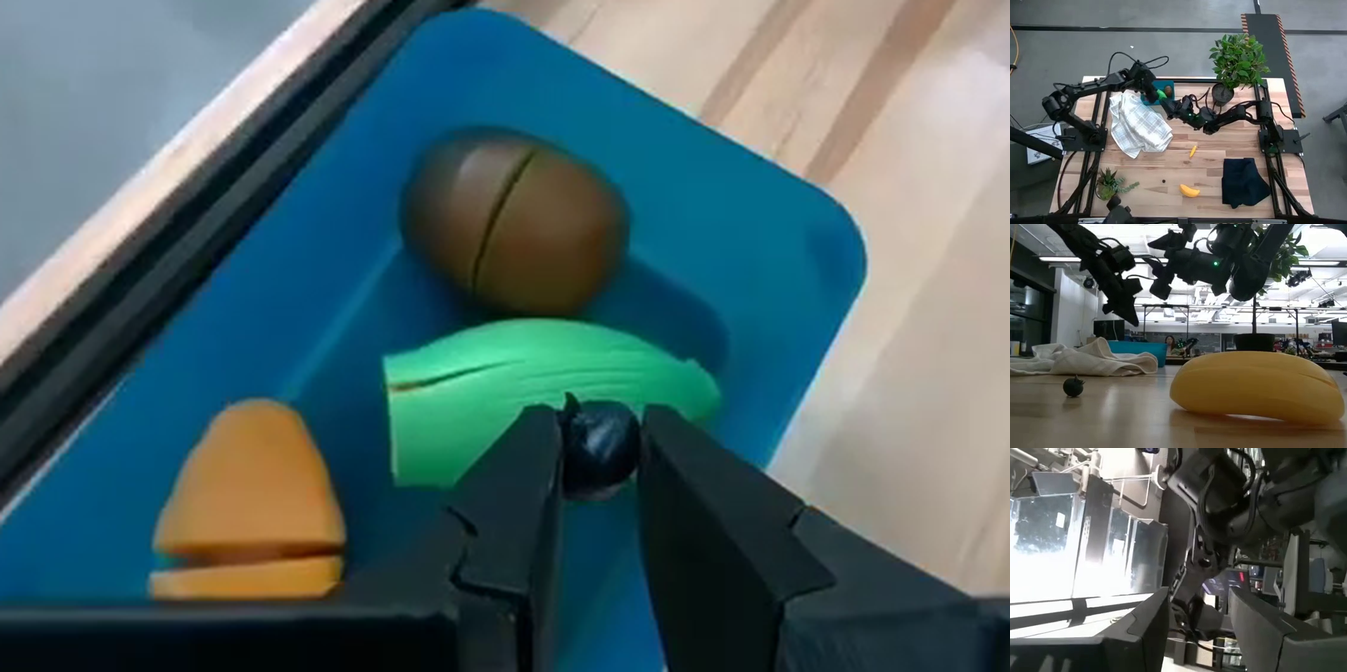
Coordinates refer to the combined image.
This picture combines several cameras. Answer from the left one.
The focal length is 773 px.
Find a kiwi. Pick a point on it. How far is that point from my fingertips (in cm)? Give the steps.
Where the fingertips would meet: pixel (610, 447), depth ≈ 11.0 cm
Kiwi: pixel (514, 220), depth ≈ 20.6 cm
Ahead = object depth - fingertip depth = 20.6 - 11.0 = 9.6 cm
Right of the fingertips ≈ -1.7 cm
Down from the fingertips ≈ -4.4 cm
Straight-line distance = √(ahead² + right² + down²) = √(9.6² + (-1.7)² + (-4.4)²) = 10.7 cm
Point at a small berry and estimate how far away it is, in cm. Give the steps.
Pixel: (602, 443)
Edge pixels: (602, 402), (602, 497)
Size in pixels = 497 - 402 = 95 px
Real size ≈ 1.3 cm
Distance = focal length · real size / size in pixels = 773 · 1.3 / 95 = 10.6 cm
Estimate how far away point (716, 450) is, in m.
0.090
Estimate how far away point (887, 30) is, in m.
0.292
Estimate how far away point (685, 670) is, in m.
0.083
